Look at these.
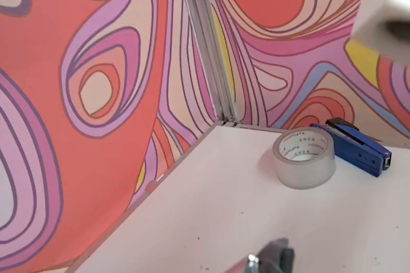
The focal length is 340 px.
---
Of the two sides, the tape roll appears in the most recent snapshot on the right.
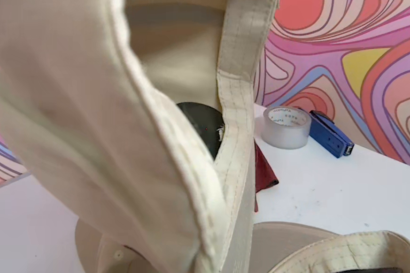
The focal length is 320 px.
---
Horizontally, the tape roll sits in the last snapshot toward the right.
